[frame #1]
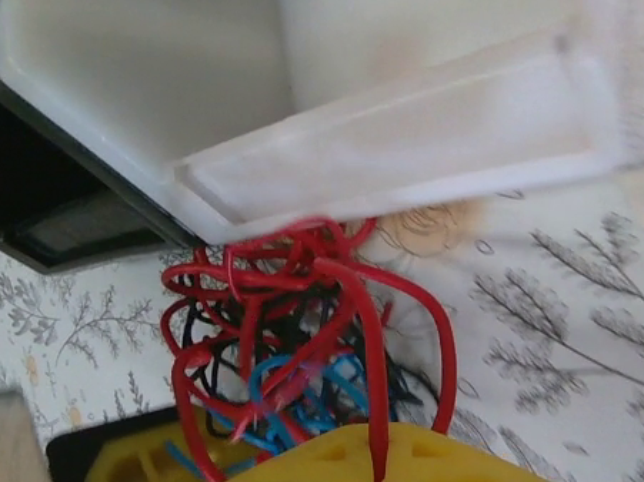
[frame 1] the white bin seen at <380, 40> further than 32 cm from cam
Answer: no
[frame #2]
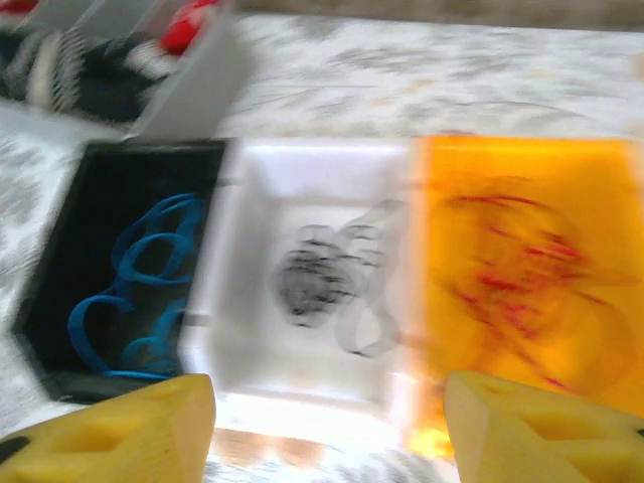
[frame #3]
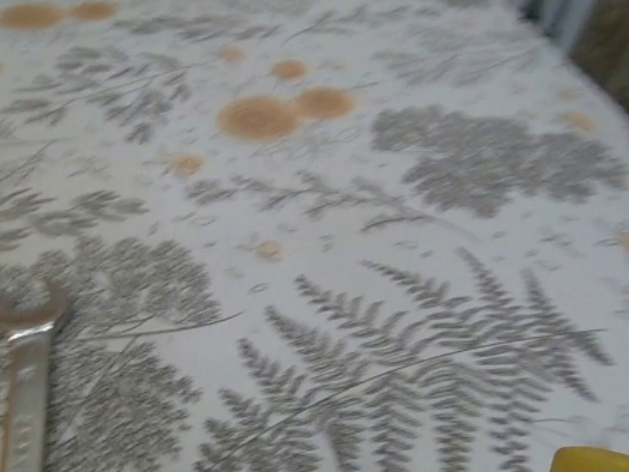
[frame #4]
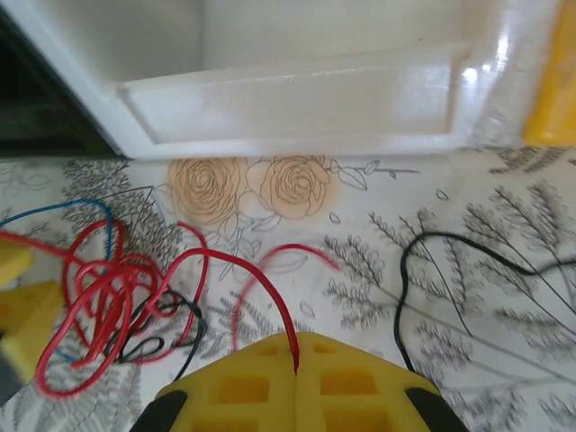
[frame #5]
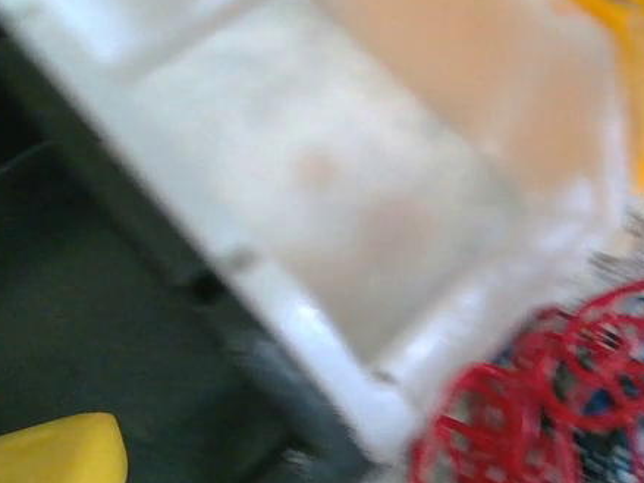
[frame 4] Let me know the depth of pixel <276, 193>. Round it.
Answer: 14 cm
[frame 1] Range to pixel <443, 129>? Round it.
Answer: 10 cm
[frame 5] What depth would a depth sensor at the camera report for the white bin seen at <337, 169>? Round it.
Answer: 22 cm
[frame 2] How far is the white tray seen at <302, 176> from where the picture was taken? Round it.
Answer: 28 cm
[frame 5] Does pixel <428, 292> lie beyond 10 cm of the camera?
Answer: yes
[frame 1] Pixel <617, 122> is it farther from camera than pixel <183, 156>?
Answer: no
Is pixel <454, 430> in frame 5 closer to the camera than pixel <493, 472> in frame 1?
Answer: no
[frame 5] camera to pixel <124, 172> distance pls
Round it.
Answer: 14 cm
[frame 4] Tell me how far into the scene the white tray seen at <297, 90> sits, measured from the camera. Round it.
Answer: 9 cm
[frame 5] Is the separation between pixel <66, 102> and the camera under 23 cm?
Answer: yes
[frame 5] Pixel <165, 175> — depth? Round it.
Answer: 14 cm
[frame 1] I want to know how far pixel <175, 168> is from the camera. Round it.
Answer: 14 cm
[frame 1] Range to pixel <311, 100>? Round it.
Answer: 17 cm
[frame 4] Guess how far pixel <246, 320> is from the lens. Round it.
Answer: 15 cm
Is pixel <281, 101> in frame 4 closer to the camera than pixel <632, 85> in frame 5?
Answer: yes
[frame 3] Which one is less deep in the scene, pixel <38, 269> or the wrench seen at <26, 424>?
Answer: the wrench seen at <26, 424>
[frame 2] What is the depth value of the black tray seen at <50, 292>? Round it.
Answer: 26 cm
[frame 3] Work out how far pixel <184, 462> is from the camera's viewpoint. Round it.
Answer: 16 cm
